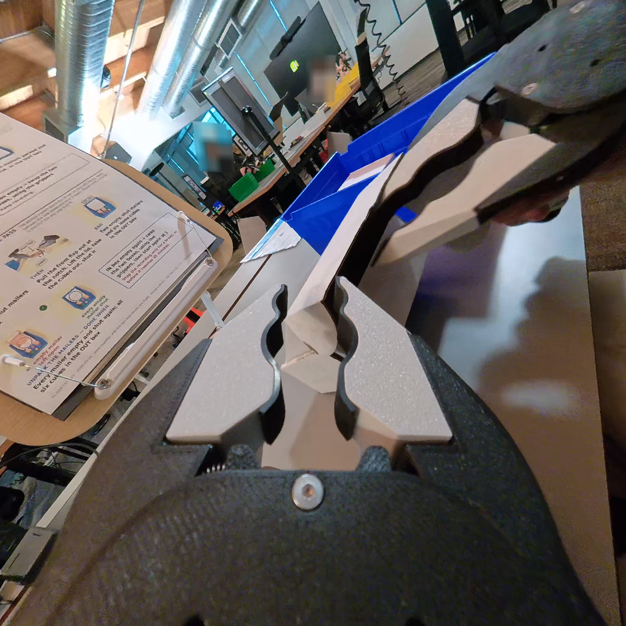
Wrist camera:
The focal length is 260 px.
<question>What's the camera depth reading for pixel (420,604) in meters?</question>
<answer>The depth is 0.04 meters.</answer>
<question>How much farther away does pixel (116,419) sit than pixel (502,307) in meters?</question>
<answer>That's about 2.64 meters.</answer>
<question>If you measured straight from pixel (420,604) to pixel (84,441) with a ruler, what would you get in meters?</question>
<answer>I get 2.24 meters.</answer>
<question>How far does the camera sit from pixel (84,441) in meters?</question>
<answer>Somewhere near 1.60 meters.</answer>
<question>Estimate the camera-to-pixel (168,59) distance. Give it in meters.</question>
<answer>I'd estimate 4.64 meters.</answer>
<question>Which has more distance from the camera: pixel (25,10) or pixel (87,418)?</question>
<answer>Pixel (25,10) is the more distant one.</answer>
